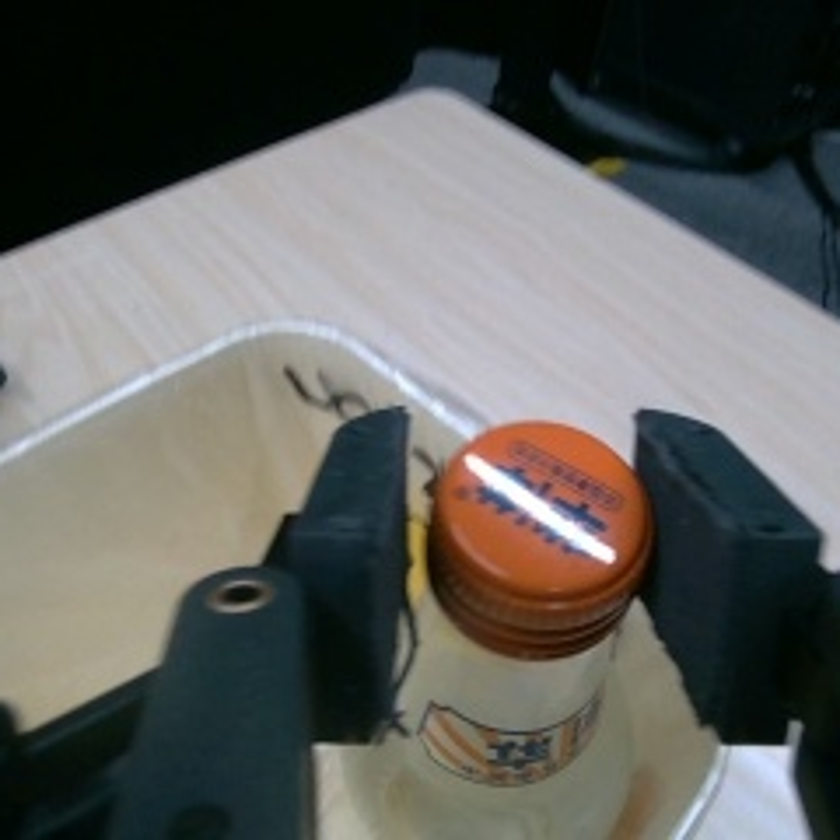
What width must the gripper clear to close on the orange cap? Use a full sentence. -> To fit around the orange cap, the fingers should spread 1.0 inches.
